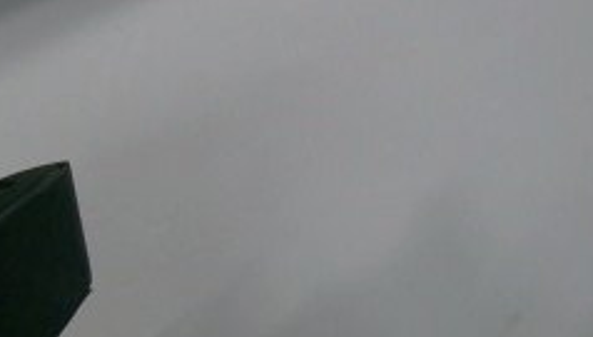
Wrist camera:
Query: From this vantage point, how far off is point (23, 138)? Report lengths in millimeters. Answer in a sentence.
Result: Its depth is about 157 mm.
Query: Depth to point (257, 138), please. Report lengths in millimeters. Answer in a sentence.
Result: Point (257, 138) sits about 162 mm away.
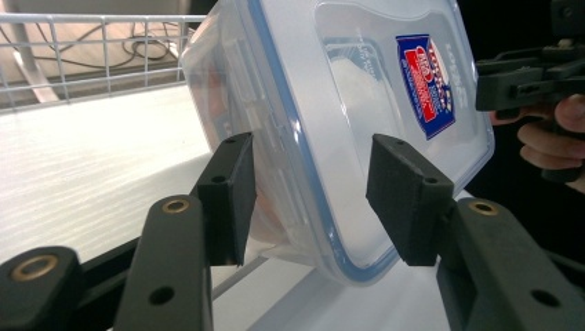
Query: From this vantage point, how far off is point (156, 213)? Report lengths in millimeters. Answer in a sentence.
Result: Its depth is about 71 mm.
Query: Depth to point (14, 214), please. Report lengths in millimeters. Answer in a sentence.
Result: Point (14, 214) sits about 306 mm away.
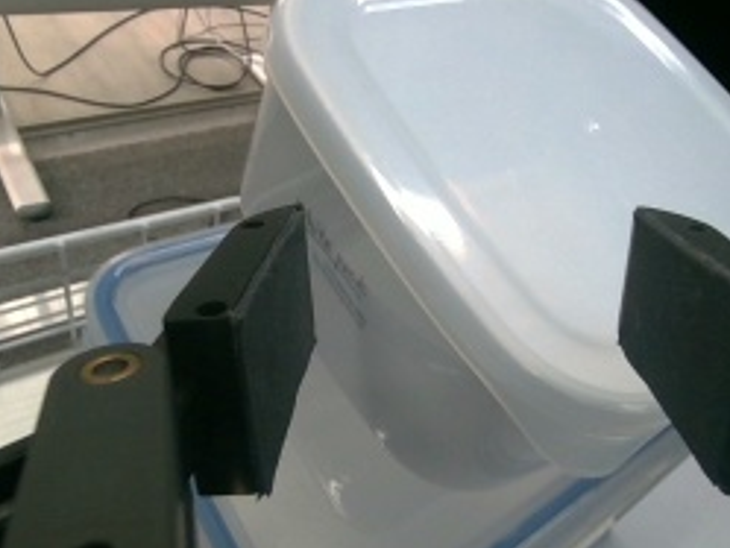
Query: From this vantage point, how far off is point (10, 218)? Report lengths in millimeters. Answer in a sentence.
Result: Its depth is about 1381 mm.
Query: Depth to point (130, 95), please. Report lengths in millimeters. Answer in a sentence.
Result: Point (130, 95) sits about 1782 mm away.
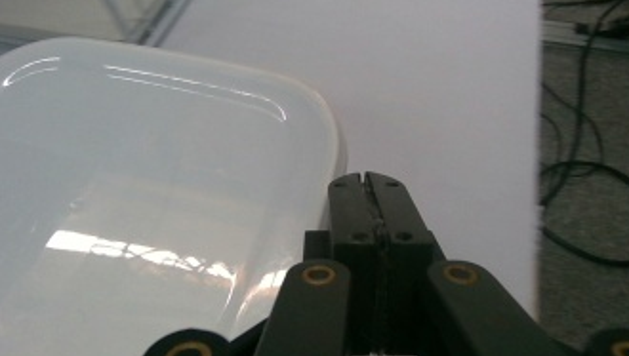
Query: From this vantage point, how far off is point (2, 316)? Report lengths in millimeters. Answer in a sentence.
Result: Its depth is about 163 mm.
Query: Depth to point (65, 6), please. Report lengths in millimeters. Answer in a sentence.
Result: Point (65, 6) sits about 236 mm away.
